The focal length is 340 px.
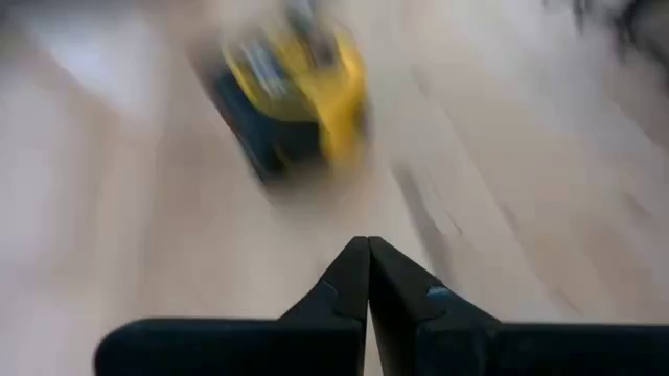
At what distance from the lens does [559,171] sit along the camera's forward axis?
0.568 feet

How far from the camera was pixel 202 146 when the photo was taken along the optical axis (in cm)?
22.2

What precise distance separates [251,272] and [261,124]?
77mm

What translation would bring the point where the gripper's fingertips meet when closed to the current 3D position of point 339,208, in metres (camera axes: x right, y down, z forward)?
(-0.009, -0.008, 0.075)

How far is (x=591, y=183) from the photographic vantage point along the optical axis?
0.551ft

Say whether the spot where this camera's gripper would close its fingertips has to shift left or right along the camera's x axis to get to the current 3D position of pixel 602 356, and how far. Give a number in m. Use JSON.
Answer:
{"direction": "right", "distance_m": 0.018}

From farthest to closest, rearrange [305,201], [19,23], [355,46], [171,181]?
[19,23] > [355,46] > [171,181] > [305,201]

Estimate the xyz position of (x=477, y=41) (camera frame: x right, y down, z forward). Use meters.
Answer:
(0.095, -0.099, 0.225)

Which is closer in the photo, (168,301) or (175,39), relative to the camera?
(168,301)

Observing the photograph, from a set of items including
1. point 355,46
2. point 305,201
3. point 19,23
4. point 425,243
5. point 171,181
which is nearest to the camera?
point 425,243

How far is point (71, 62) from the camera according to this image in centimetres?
29.2

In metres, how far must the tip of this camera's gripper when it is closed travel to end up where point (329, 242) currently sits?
0.069

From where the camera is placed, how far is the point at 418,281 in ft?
0.240

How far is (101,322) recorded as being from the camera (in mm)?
176

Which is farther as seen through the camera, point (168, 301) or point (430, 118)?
point (430, 118)

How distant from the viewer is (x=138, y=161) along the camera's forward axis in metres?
0.225

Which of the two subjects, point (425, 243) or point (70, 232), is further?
point (70, 232)

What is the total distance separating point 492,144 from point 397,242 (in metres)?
0.078

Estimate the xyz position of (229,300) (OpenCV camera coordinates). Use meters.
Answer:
(-0.053, 0.056, 0.170)

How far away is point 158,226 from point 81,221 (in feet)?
0.181

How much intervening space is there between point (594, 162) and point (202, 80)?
255 millimetres

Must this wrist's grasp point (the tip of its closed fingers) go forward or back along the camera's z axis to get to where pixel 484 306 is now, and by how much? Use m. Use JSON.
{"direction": "forward", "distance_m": 0.041}

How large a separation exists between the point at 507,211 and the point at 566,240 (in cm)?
2.8

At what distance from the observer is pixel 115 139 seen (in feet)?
0.782

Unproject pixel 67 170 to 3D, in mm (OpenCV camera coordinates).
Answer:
(-185, -13, 232)

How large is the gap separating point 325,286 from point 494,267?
11.7 centimetres

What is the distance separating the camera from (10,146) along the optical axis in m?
0.253
